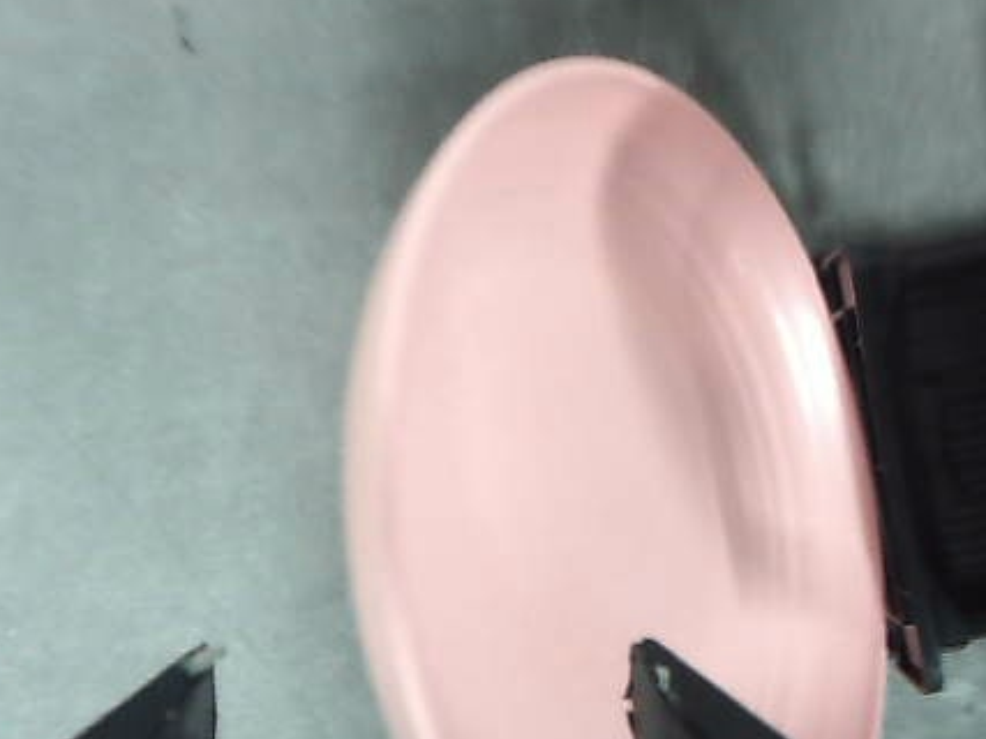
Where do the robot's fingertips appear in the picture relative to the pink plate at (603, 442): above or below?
below
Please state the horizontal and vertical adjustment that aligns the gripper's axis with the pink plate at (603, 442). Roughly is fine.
4 centimeters right, 3 centimeters down
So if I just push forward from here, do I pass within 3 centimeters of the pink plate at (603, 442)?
nope
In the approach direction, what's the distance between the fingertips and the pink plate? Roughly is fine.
14 centimeters
